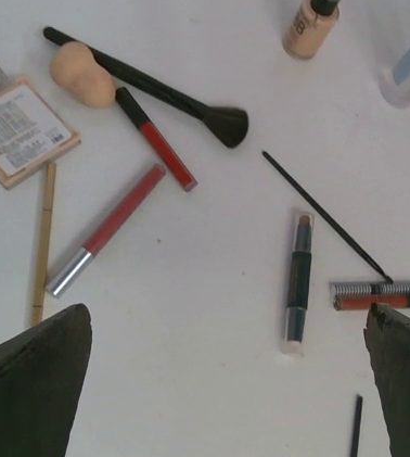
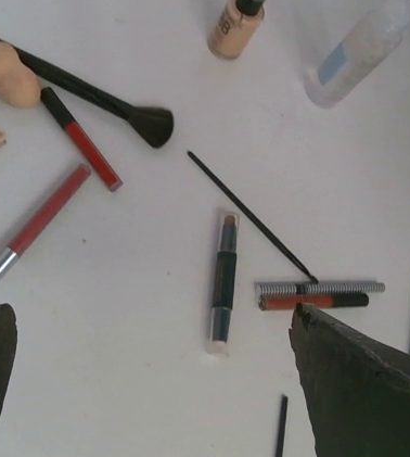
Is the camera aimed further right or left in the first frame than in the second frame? left
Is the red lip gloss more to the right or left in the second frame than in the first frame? left
